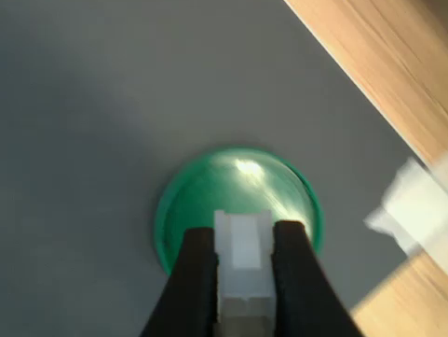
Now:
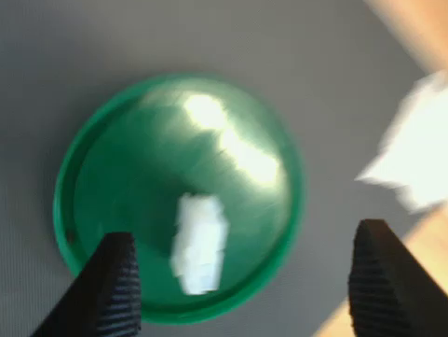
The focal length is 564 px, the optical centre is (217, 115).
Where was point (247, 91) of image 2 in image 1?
[288, 153]
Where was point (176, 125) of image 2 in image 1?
[238, 173]
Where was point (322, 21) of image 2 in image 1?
[344, 111]
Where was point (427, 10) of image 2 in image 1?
[419, 109]
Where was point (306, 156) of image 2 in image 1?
[327, 203]
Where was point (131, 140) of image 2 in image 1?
[208, 180]
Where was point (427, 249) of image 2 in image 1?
[412, 283]
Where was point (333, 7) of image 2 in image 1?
[352, 102]
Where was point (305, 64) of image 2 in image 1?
[330, 139]
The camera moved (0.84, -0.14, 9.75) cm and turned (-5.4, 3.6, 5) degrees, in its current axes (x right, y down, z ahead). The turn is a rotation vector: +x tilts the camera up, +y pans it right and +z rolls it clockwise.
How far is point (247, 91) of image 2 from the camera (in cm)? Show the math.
Same point in image 1: (288, 153)
Lens distortion: small
Without the rotation = (288, 153) rotated by (5.4, -3.6, -5) degrees = (253, 95)
Parallax in x = 253 - 247 = 6 px, too small to triangulate
Depth by eye ~ 20.7 cm
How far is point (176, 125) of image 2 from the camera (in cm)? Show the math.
Same point in image 1: (238, 173)
Lens distortion: small
Without the rotation = (238, 173) rotated by (5.4, -3.6, -5) degrees = (205, 119)
Parallax in x = 205 - 176 = 29 px
Pixels from centre = 205 - 217 = -12 px
Depth = (focal length * move right - pixels from centre * move ahead) / parallax = (564 * 0.84 - (-12) * 9.75) / 29 = (473.76 - (-117)) / 29 = 590.76 / 29 = 20.4 cm
